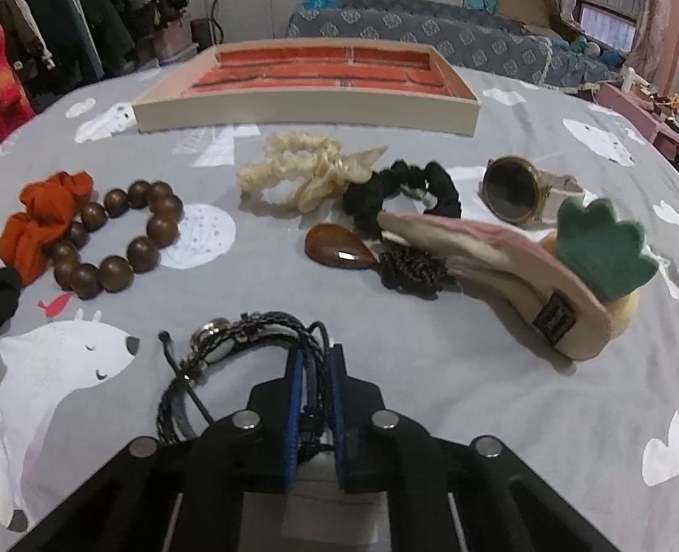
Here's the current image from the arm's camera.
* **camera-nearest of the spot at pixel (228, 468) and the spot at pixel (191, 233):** The spot at pixel (228, 468).
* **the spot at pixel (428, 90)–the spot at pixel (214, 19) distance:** 3.287 m.
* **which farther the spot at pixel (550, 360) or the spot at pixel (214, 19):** The spot at pixel (214, 19).
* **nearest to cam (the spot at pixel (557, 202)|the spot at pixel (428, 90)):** The spot at pixel (557, 202).
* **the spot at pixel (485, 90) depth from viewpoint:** 0.363 m.
